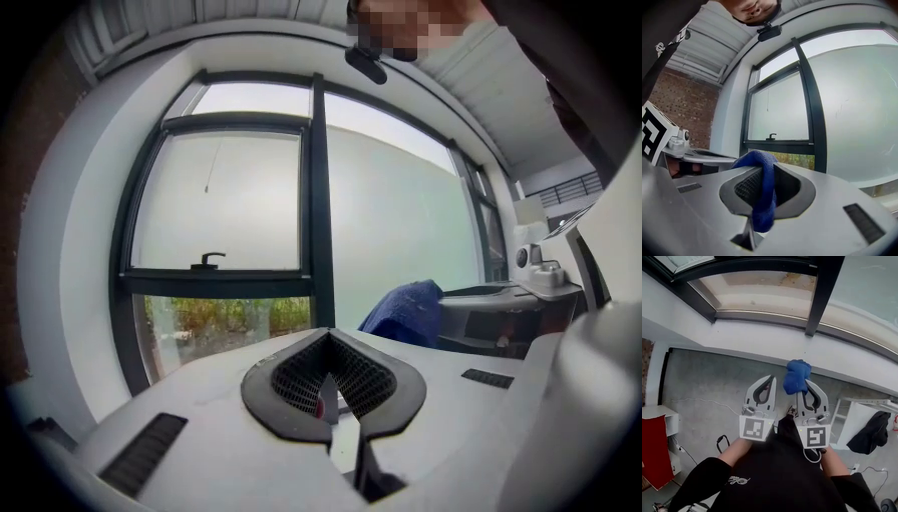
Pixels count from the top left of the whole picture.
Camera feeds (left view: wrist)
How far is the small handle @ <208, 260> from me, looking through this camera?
Approximately 0.492 m.
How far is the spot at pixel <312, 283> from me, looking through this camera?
Approximately 0.552 m.
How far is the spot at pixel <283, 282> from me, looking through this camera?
Approximately 0.532 m.
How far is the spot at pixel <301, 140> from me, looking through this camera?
Approximately 0.641 m.
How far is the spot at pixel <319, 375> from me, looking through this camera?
Approximately 0.091 m.
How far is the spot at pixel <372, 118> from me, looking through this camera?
Approximately 0.853 m.
